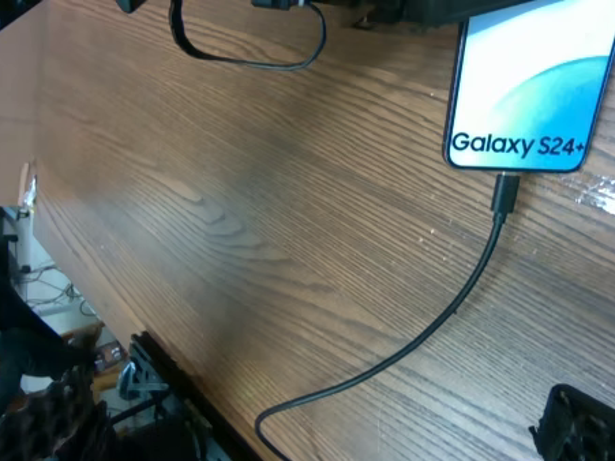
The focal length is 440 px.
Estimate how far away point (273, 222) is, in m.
0.39
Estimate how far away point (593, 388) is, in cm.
24.0
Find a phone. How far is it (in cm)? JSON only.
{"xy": [539, 45], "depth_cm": 23.2}
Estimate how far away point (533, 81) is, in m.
0.24
